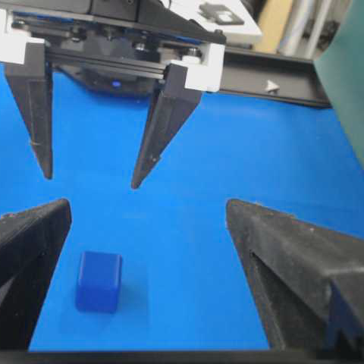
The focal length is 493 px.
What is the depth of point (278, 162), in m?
0.693
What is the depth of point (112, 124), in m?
0.696
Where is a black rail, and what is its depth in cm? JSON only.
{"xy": [287, 72], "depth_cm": 92.9}
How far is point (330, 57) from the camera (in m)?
0.905
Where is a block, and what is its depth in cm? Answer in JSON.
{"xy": [98, 281], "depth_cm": 42.6}
